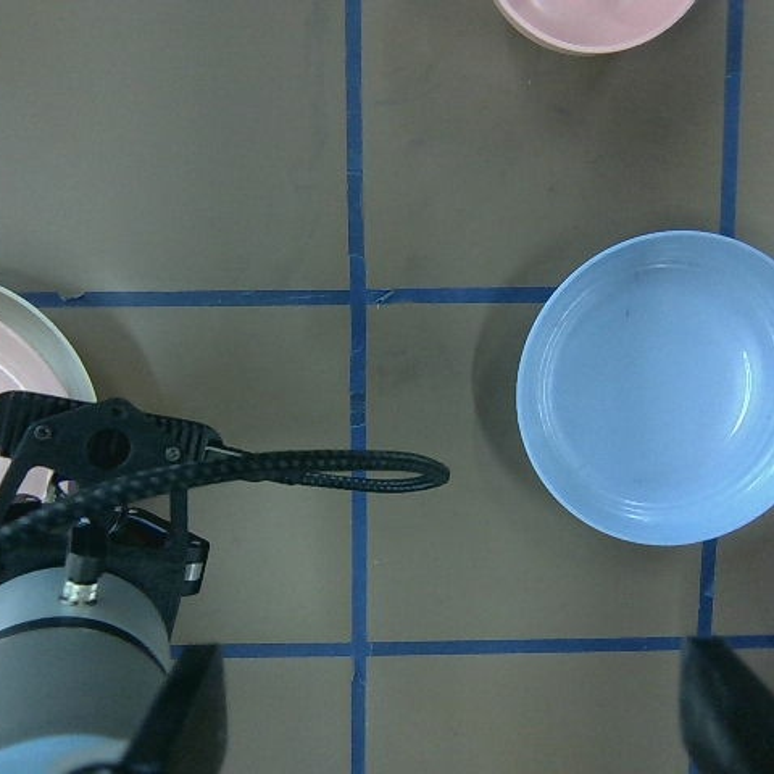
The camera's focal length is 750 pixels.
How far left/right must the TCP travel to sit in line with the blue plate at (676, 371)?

Right: 0.173 meters.

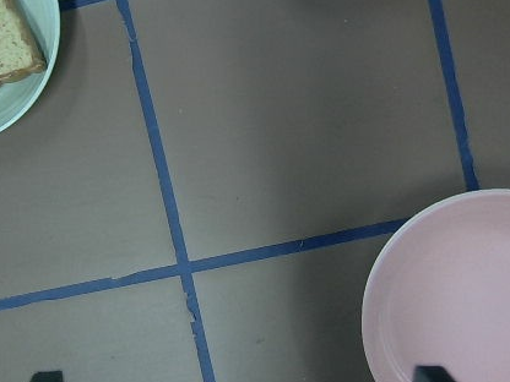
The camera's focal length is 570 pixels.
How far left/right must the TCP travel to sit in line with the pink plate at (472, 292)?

Right: 0.210 meters.

